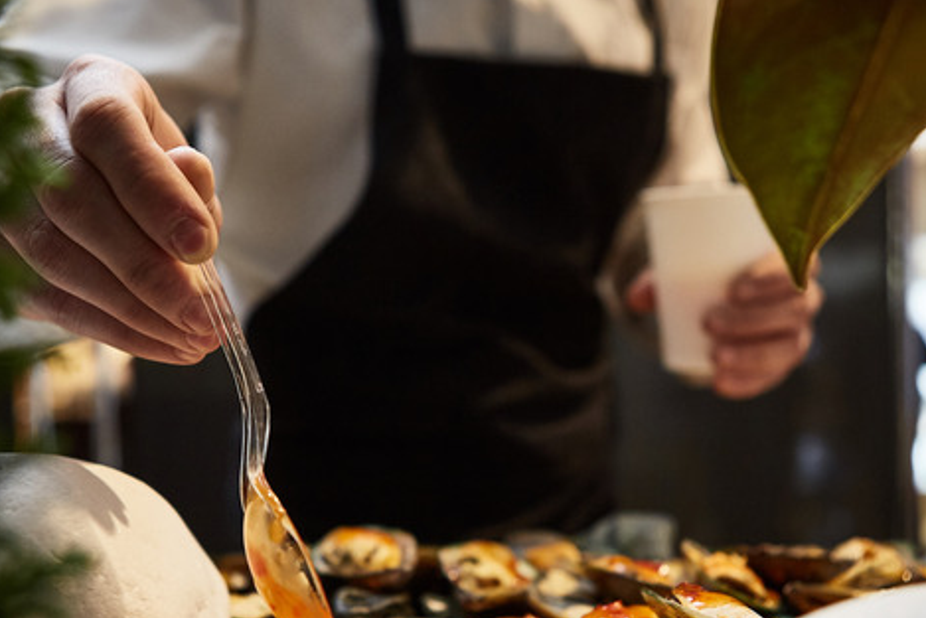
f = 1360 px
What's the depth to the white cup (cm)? 66.1
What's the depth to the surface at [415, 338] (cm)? 90.5
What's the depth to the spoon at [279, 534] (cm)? 45.8
